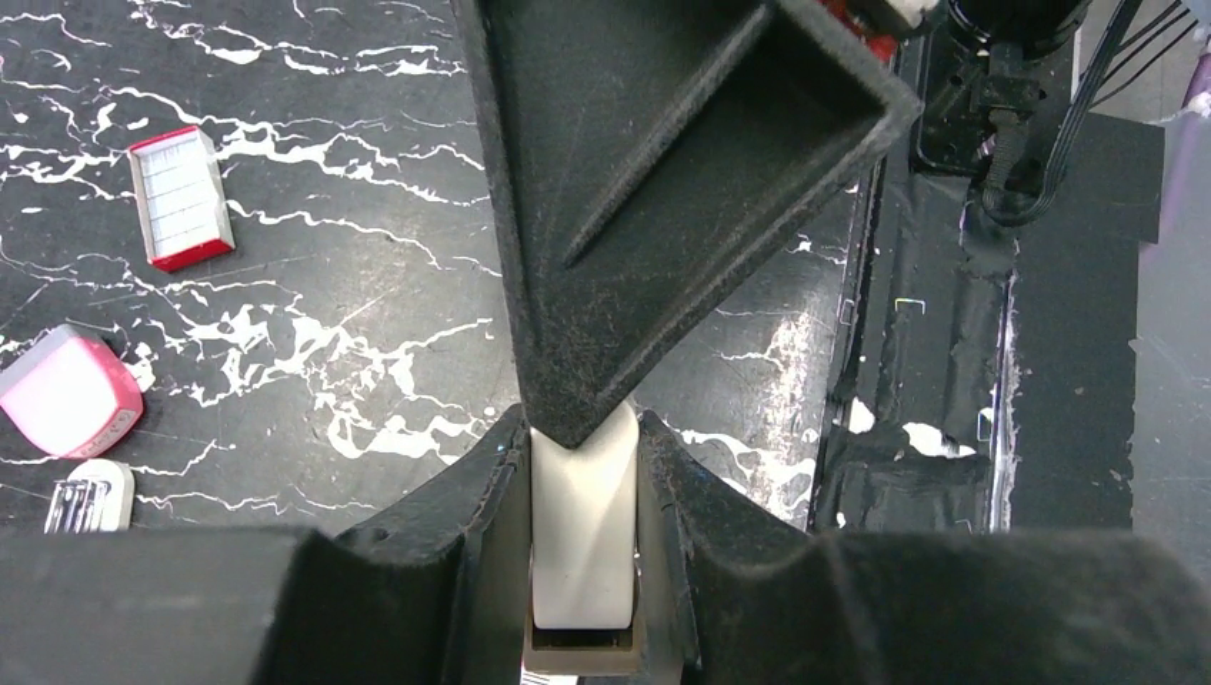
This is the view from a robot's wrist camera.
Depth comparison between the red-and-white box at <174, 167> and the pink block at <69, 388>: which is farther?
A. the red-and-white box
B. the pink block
A

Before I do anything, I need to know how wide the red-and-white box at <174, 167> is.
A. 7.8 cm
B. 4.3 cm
B

